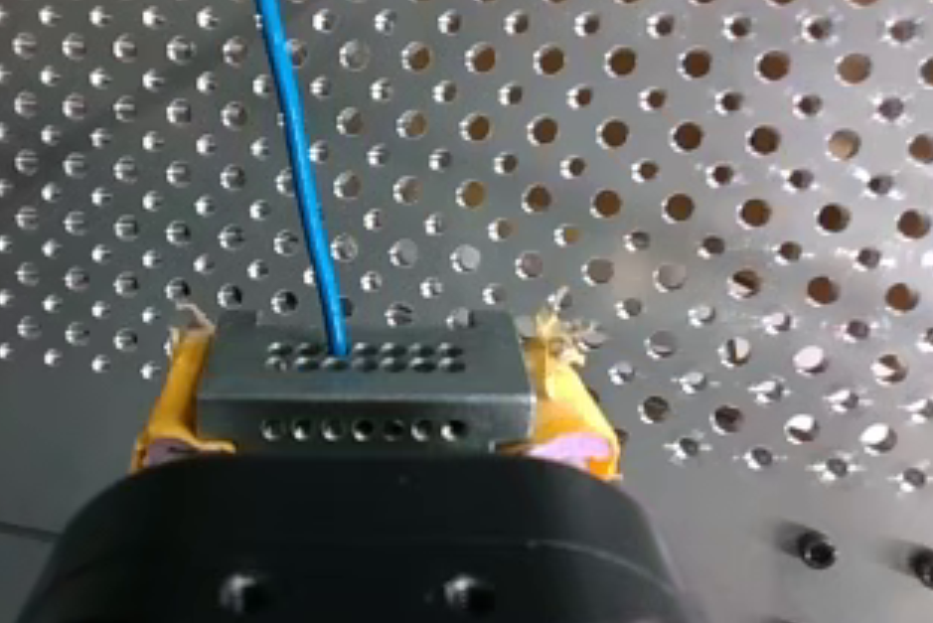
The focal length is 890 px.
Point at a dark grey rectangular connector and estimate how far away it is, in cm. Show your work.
Pixel: (427, 389)
Opposite edges: (201, 383), (529, 383)
Size in the image = 529 - 201 = 328 px
True size ≈ 4.3 cm
Depth = focal length · true size / size in the image = 890 · 4.3 / 328 = 11.7 cm
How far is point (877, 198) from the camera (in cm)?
24.2
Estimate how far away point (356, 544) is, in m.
0.077
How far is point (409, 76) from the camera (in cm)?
27.4
